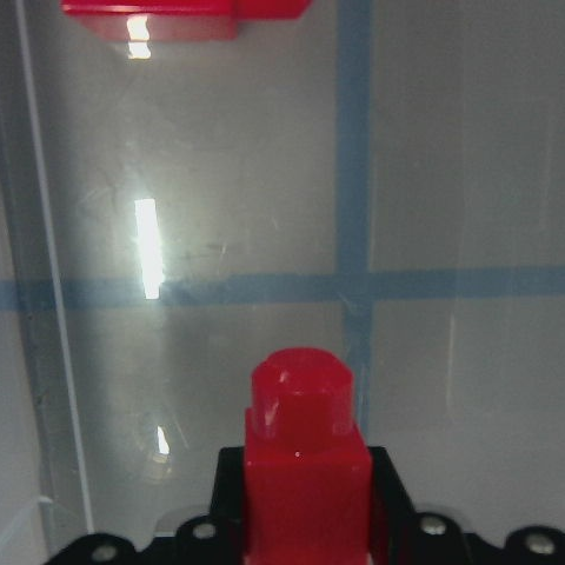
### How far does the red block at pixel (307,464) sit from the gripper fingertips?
1.4 inches

